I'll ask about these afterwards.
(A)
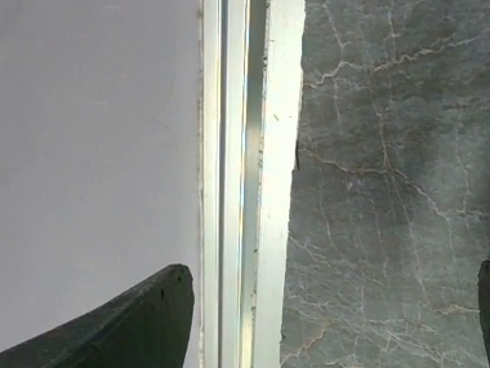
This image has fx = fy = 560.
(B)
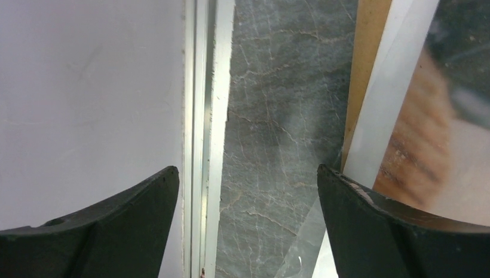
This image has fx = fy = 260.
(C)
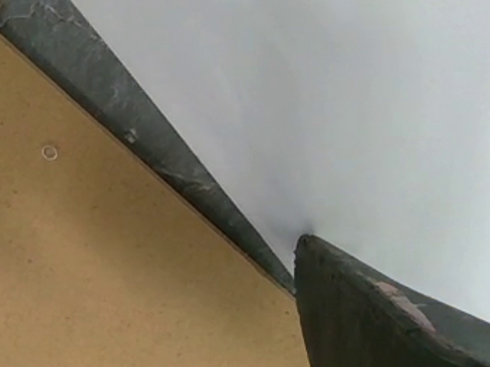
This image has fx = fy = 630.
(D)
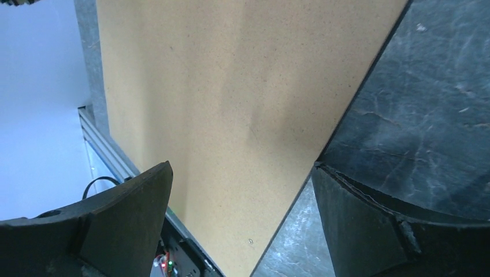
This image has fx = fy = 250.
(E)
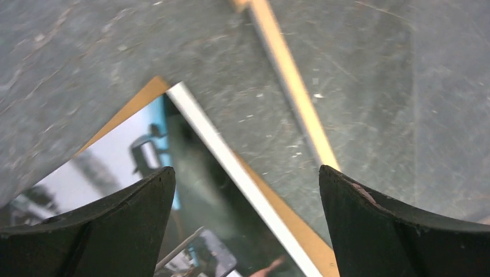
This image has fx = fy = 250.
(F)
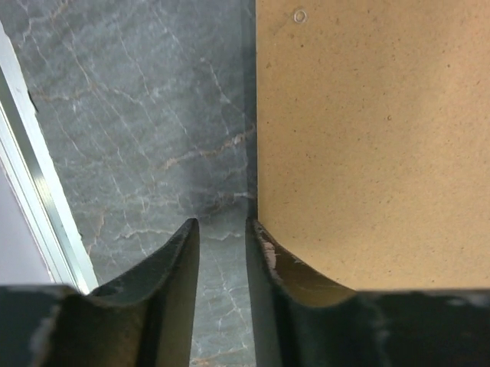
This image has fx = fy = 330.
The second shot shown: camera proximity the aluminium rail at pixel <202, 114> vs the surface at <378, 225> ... The surface at <378, 225>.
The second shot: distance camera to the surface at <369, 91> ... 12 cm.
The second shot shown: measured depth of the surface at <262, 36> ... 15 cm.
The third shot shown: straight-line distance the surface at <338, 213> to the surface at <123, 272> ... 6 cm.
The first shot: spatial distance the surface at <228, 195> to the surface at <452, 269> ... 12 cm.
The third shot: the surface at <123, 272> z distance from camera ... 16 cm.
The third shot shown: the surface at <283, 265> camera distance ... 17 cm.
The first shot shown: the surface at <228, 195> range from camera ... 25 cm.
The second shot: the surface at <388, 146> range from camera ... 13 cm.
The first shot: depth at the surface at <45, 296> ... 23 cm.
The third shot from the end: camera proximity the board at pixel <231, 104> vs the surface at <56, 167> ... The board at pixel <231, 104>.
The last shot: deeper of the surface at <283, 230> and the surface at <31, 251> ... The surface at <31, 251>.
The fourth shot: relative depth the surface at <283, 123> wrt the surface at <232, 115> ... -3 cm.
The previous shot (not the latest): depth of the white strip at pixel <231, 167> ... 29 cm.
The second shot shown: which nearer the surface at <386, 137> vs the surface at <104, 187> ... The surface at <386, 137>.
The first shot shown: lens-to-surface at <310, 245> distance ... 18 cm.
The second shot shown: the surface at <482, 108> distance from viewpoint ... 10 cm.
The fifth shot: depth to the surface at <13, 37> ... 25 cm.
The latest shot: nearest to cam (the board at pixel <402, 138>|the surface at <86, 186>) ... The board at pixel <402, 138>.
